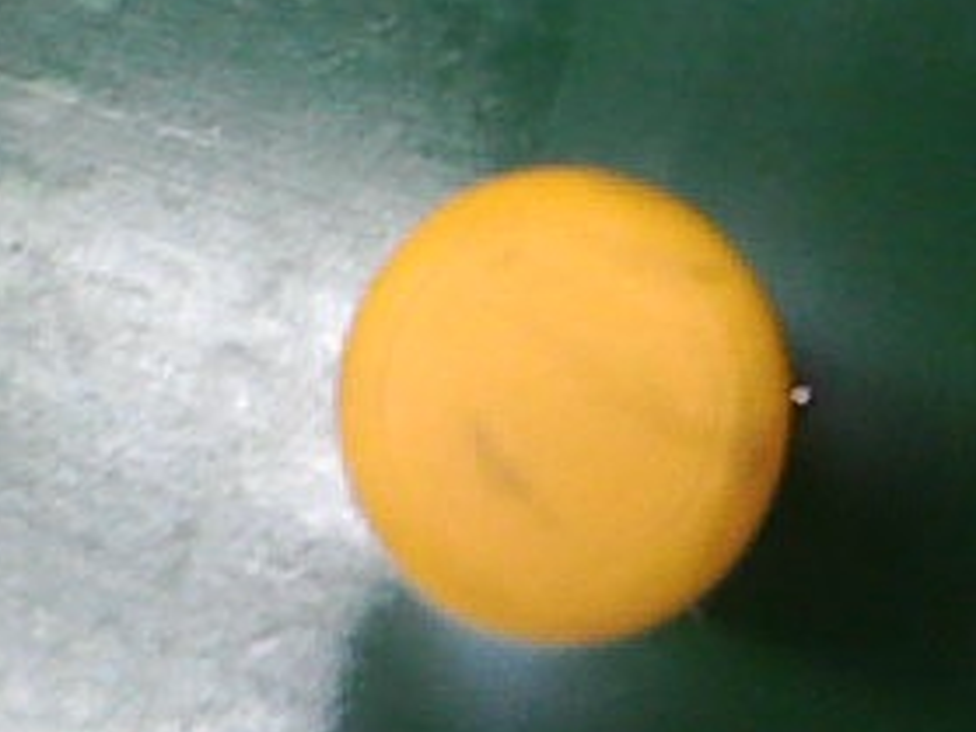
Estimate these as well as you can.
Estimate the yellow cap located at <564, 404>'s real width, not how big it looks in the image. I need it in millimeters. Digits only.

41

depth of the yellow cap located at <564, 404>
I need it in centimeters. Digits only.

15.0

